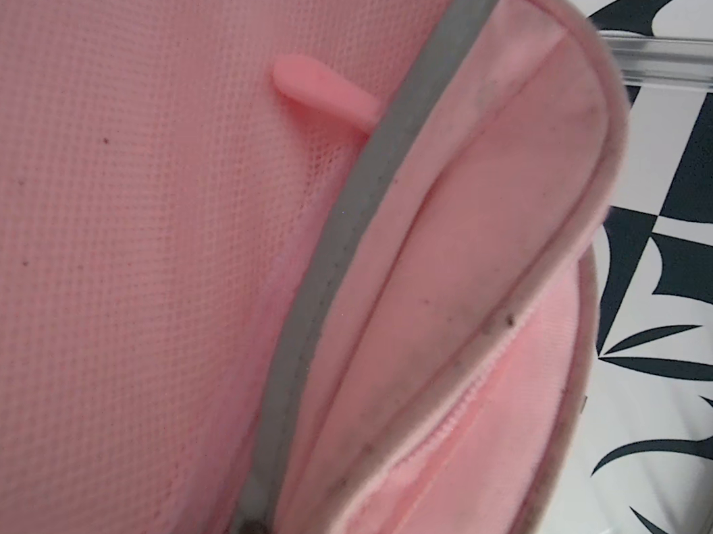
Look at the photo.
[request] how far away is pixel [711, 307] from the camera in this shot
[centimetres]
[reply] It's about 56.1 centimetres away.
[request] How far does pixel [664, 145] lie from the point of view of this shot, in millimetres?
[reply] 587 millimetres.
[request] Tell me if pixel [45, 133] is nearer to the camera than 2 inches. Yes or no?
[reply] No.
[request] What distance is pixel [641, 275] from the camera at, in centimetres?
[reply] About 58.4 centimetres from the camera.
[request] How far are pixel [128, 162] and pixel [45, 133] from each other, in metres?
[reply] Straight line: 0.014 metres.
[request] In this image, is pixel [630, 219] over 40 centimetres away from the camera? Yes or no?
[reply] Yes.
